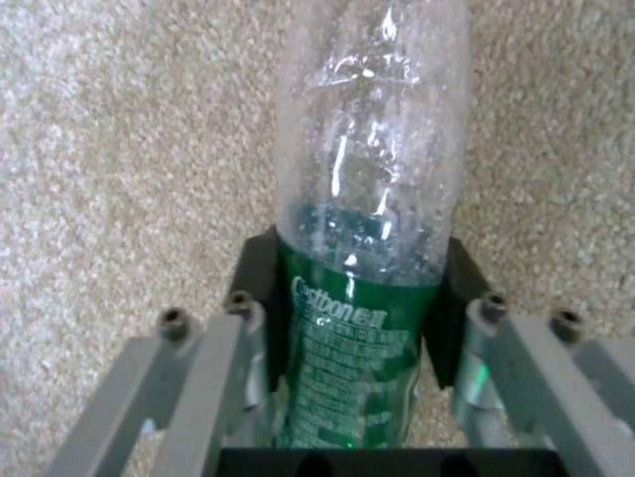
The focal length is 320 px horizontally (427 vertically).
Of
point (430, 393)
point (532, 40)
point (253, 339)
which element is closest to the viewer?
point (253, 339)

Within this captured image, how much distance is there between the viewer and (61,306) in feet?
0.507

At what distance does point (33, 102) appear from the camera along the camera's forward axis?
5.47 inches

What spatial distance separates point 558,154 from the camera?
0.370ft

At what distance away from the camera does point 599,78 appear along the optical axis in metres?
0.107

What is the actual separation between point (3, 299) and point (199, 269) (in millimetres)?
106

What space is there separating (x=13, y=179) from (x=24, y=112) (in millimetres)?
25

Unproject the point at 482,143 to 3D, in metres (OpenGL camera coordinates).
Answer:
(0.060, 0.026, -0.116)

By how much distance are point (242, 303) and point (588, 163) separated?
0.402 ft

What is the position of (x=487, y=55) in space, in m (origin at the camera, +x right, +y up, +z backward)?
(0.059, 0.048, -0.111)

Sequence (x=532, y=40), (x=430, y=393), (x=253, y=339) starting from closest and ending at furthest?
(x=253, y=339) < (x=532, y=40) < (x=430, y=393)

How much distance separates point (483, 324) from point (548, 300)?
5.6 centimetres

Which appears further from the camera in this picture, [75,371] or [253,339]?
[75,371]

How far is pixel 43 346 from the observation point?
160 millimetres

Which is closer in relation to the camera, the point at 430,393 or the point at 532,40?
the point at 532,40

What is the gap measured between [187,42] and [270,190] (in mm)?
54

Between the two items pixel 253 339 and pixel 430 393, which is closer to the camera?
pixel 253 339

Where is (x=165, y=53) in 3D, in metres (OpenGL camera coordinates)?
(-0.061, 0.056, -0.127)

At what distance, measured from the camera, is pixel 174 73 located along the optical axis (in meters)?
0.128

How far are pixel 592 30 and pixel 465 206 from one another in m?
0.057

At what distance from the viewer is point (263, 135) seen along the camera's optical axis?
0.127m

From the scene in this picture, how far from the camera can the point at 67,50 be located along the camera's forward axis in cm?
13.3

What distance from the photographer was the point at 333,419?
3.74 inches
